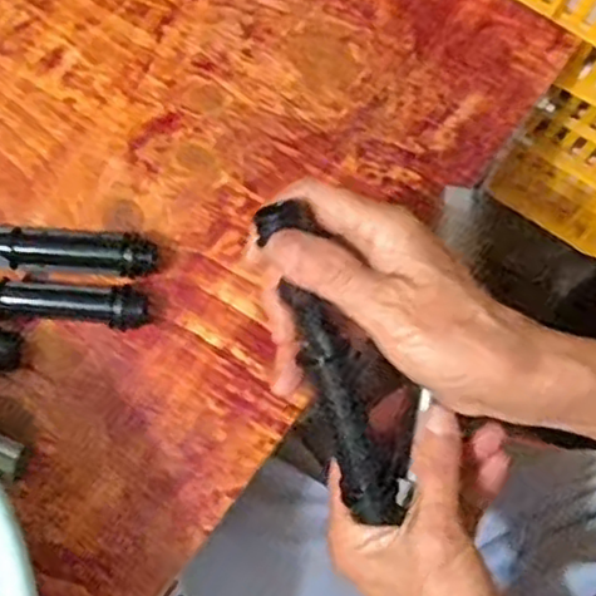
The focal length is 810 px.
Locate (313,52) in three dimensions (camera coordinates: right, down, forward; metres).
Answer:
(0.008, -0.151, 0.489)

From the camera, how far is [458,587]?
0.335m

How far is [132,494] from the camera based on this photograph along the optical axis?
1.374 ft

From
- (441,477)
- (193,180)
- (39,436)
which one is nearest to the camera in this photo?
(441,477)

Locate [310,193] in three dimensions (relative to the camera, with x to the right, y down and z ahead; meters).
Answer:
(0.004, -0.044, 0.335)

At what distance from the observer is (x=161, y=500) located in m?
0.419

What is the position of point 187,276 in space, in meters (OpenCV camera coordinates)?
(-0.063, -0.012, 0.450)

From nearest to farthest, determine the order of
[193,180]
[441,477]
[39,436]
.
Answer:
[441,477] → [39,436] → [193,180]

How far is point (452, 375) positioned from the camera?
0.318 metres

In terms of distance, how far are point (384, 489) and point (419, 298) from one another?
0.097m

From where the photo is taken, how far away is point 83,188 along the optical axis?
461mm

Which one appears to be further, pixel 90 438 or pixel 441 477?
pixel 90 438

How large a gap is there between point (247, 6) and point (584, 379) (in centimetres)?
30.6

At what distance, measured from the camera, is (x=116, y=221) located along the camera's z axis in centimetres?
45.6

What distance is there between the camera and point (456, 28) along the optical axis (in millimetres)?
496

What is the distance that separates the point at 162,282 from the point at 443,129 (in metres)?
0.186

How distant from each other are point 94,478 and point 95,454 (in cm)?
1.2

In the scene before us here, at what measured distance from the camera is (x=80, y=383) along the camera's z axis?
0.433 metres

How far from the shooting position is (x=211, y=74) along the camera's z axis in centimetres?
48.3

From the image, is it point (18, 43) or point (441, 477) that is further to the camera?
point (18, 43)

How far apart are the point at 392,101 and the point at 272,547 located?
0.942 feet

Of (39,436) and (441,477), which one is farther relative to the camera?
(39,436)

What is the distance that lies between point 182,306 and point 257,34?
178 mm
